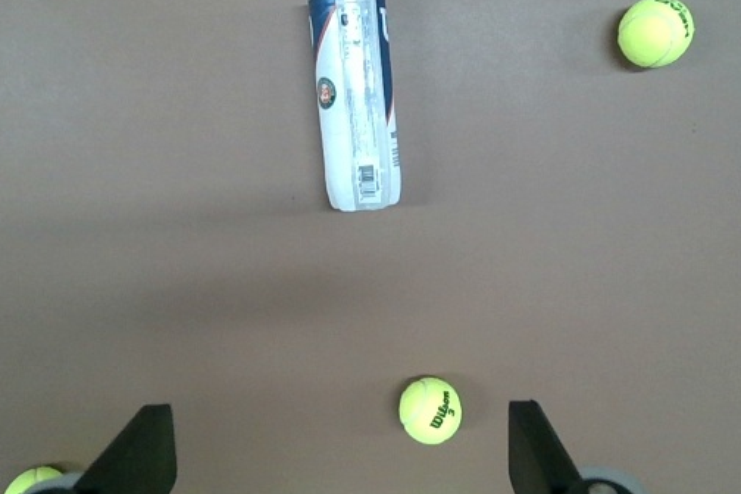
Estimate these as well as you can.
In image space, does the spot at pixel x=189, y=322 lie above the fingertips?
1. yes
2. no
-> 1. yes
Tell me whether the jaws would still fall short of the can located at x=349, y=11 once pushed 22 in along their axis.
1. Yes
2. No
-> 2. No
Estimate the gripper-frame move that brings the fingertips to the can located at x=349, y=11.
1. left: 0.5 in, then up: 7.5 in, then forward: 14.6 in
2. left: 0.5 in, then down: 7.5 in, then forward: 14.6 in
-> 1. left: 0.5 in, then up: 7.5 in, then forward: 14.6 in
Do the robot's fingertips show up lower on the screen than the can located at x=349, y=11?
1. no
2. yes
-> 2. yes
